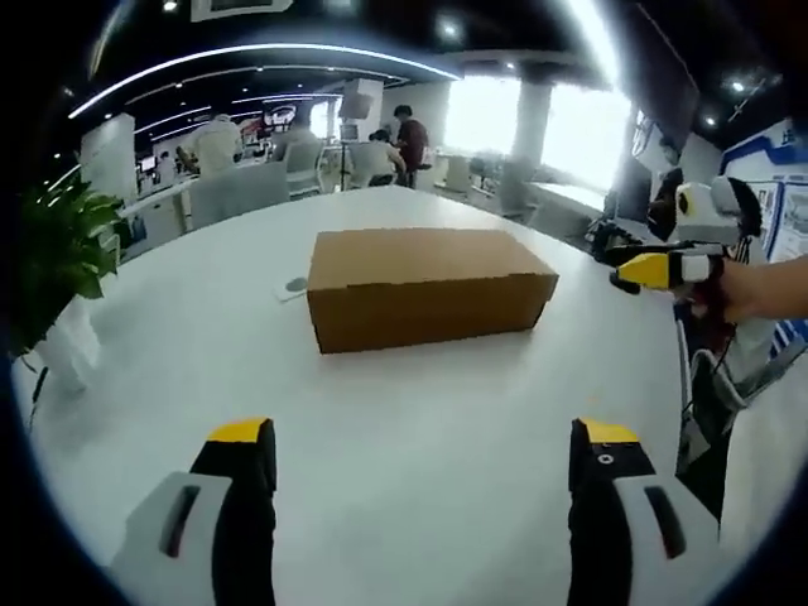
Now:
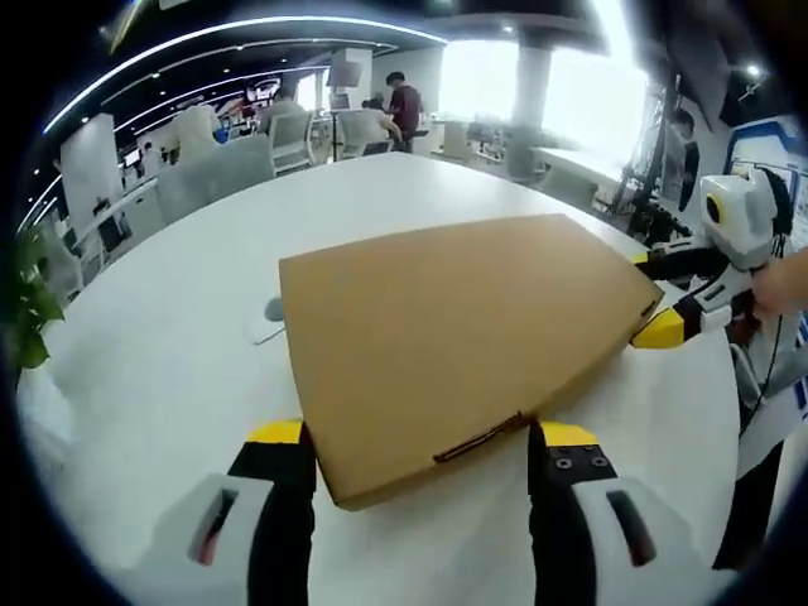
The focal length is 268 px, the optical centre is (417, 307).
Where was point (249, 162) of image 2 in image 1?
[266, 182]
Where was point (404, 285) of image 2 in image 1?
[371, 257]
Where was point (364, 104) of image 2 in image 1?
[372, 136]
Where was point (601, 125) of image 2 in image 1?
[597, 159]
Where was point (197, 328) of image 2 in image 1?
[235, 294]
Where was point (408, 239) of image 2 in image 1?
[379, 239]
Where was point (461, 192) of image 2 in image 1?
[440, 220]
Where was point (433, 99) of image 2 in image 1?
[439, 133]
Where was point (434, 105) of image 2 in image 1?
[440, 139]
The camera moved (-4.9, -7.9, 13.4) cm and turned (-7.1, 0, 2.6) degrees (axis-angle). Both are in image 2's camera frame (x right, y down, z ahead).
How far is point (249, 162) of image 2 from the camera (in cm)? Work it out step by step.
Same point in image 1: (266, 182)
Lens distortion: too large to triangulate
Depth: about 70.9 cm
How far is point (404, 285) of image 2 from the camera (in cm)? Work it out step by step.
Same point in image 1: (371, 257)
Lens distortion: small
Without the rotation = (371, 257) rotated by (7.1, 0, -2.6) degrees = (367, 224)
Disparity in y = 224 - 285 = -61 px
Pixels from centre = 224 - 307 = -83 px
Depth = (focal length * move down - pixels from centre * move ahead) / disparity = (268 * (-7.9) - (-83) * 13.4) / (-61) = (-2117.2 - (-1112.2)) / (-61) = -1005 / (-61) = 16.5 cm
